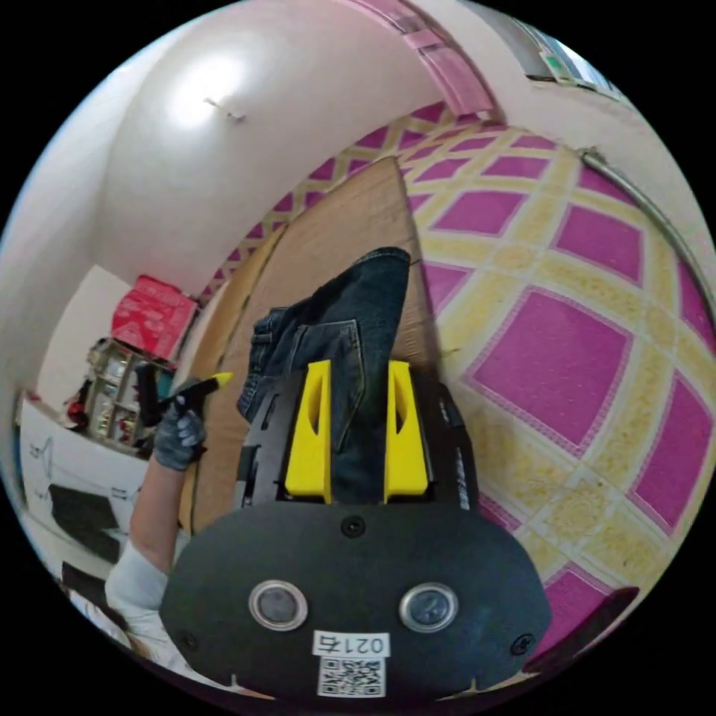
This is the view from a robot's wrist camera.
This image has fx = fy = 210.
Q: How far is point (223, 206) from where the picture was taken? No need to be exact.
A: 1.39 metres
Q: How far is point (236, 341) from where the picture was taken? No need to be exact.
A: 0.95 metres
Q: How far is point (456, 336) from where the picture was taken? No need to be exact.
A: 0.32 metres
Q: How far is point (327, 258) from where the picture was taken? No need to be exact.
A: 0.72 metres
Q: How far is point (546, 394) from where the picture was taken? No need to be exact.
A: 0.21 metres
